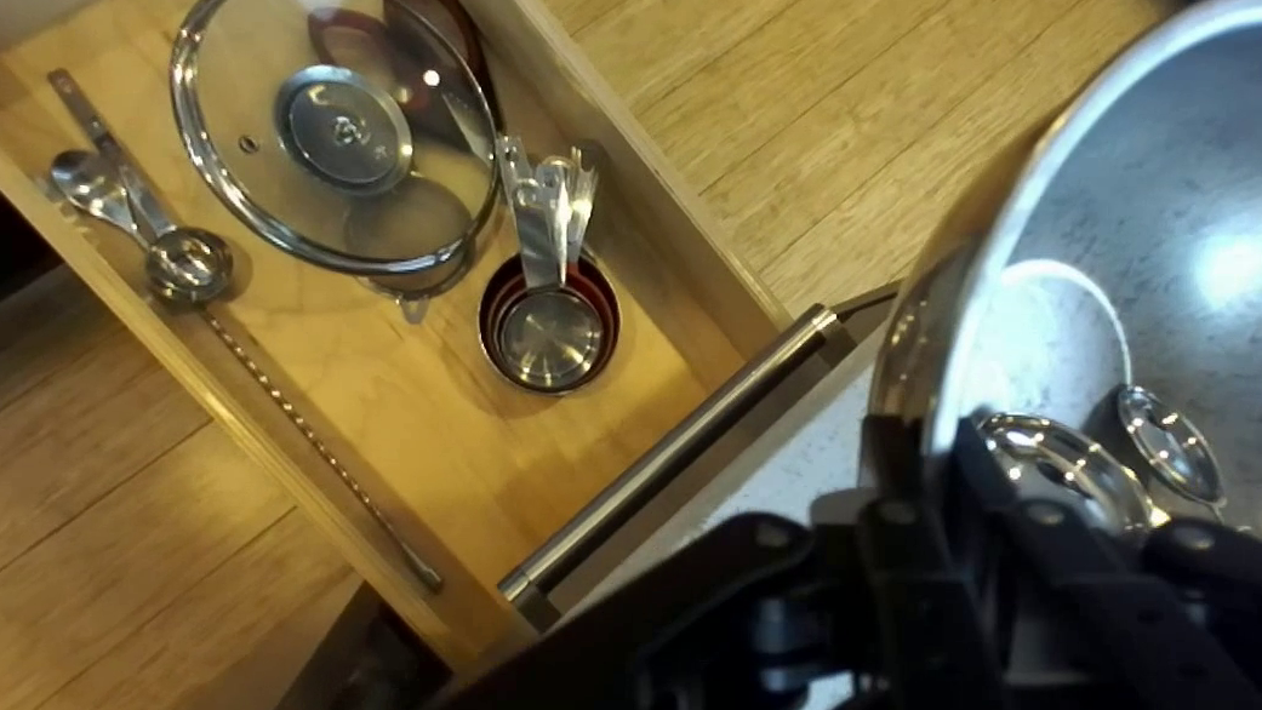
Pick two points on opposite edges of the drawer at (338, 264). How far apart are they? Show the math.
True span: about 26.6 cm
Edges: (198, 398), (573, 43)
Span in the image = sqrt((573 - 198)^2 + (398 - 43)^2) = 516 px
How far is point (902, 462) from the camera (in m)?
0.15
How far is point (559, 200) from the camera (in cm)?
50.5
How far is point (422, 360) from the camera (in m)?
0.54
